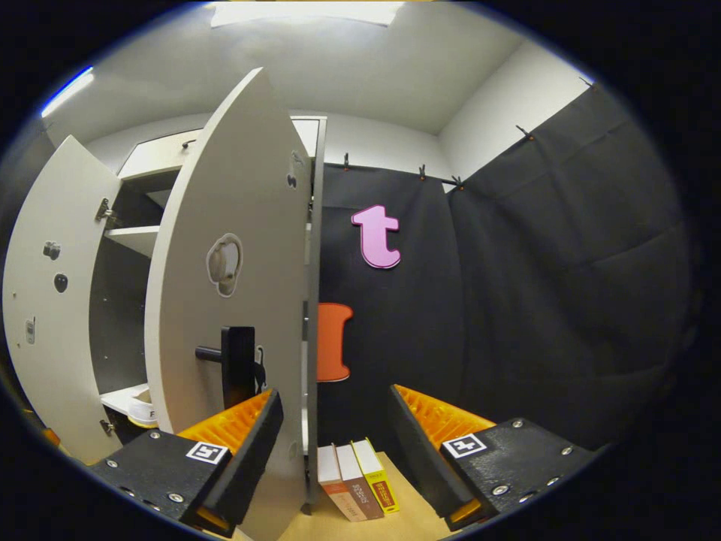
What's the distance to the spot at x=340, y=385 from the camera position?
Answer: 28.0 in
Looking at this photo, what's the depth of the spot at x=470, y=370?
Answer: 29.3 in
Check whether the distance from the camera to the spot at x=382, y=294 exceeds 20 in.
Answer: yep
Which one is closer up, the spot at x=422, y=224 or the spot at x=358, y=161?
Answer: the spot at x=422, y=224
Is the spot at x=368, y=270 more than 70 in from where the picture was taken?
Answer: nope
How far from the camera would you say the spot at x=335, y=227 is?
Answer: 34.4 in
